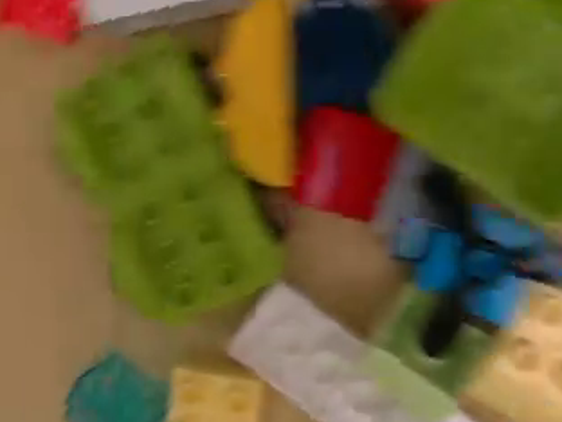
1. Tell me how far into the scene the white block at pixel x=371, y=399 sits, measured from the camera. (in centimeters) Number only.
25
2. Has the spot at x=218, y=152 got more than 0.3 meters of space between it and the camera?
Nope
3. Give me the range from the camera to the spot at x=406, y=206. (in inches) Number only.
9
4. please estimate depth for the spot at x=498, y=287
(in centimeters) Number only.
23
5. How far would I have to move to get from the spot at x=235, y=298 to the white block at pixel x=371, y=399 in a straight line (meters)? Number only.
0.06
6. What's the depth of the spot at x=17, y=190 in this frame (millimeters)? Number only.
280
